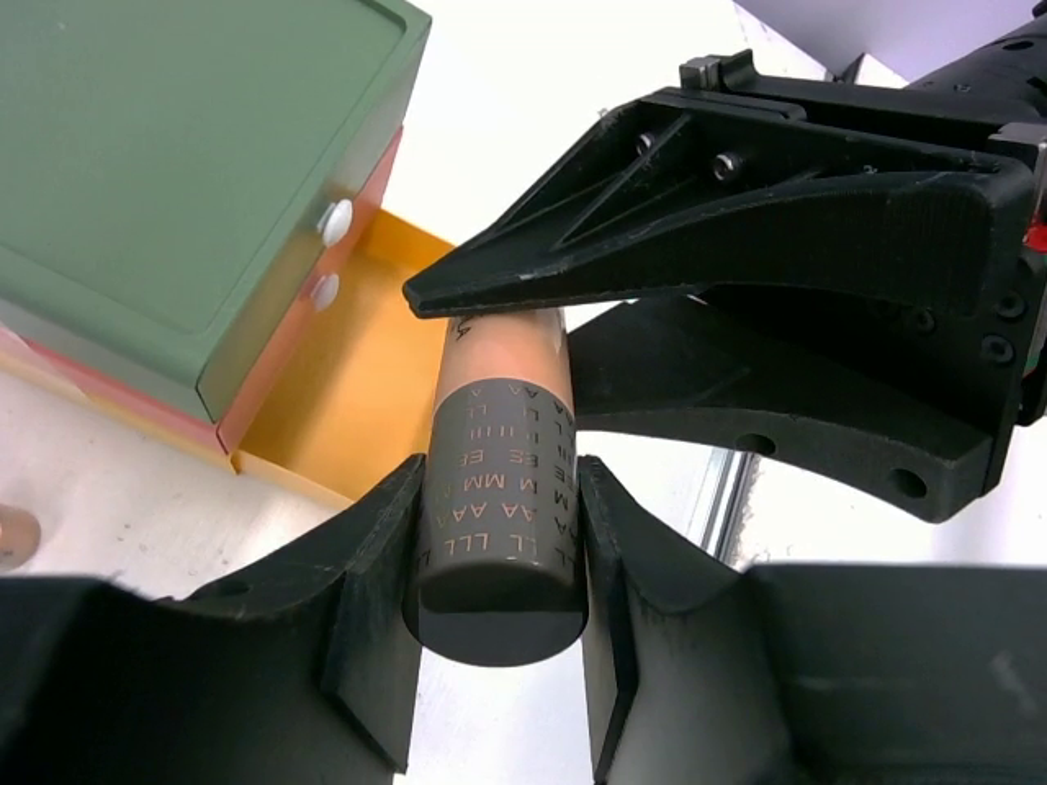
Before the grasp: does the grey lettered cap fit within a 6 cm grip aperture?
yep
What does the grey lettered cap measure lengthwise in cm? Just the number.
5.3
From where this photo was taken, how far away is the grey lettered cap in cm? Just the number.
10.6
